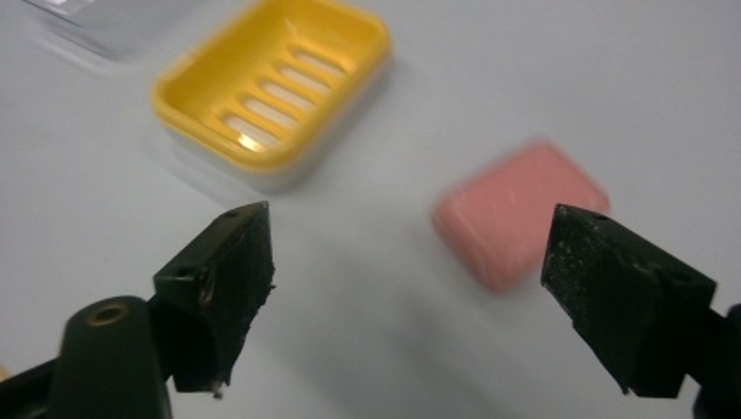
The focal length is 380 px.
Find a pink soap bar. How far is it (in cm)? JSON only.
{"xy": [491, 215], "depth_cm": 17.9}
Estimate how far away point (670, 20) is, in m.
0.29
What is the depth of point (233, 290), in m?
0.08
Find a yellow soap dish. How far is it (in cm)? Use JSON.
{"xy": [254, 93], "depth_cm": 23.3}
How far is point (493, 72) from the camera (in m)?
0.26
